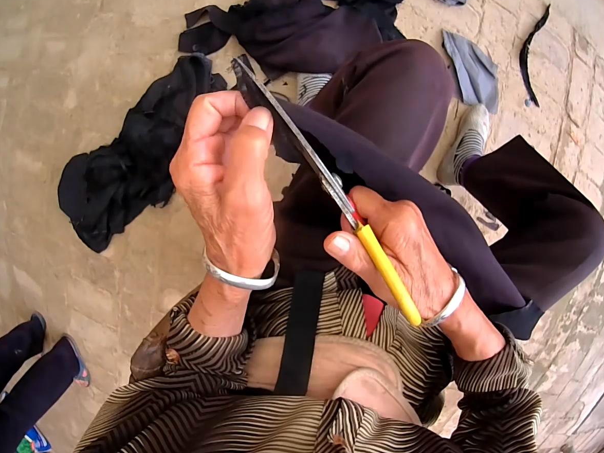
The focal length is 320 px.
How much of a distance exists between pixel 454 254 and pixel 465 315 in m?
0.083

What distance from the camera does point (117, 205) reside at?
753 millimetres

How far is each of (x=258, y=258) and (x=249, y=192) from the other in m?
0.048

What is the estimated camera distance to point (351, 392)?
0.271 meters

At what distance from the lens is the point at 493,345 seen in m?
0.242

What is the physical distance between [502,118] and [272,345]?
0.799 meters

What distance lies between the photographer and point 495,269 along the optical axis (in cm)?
31.4

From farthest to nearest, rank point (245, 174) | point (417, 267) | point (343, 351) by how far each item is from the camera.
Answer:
point (343, 351)
point (417, 267)
point (245, 174)

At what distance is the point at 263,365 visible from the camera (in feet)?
1.036

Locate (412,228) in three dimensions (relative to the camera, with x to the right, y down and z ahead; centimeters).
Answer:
(7.8, 0.1, 21.3)

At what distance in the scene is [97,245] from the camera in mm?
775

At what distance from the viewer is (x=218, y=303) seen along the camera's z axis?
0.714ft

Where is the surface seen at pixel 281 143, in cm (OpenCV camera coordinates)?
(-1.2, -5.1, 18.9)

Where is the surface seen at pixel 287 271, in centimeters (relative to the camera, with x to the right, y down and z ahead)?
(-1.7, 5.0, 34.9)

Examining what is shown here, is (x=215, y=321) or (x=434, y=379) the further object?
(x=434, y=379)

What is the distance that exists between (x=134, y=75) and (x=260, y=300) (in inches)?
28.89

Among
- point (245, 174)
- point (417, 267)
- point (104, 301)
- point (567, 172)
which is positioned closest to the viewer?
point (245, 174)

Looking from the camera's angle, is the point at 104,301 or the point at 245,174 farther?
the point at 104,301

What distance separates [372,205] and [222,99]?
128 mm

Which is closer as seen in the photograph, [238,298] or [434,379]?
[238,298]

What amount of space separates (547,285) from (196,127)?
43.8cm

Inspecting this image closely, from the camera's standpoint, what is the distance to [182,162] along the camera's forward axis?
0.169 metres

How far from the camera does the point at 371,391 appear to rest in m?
0.283
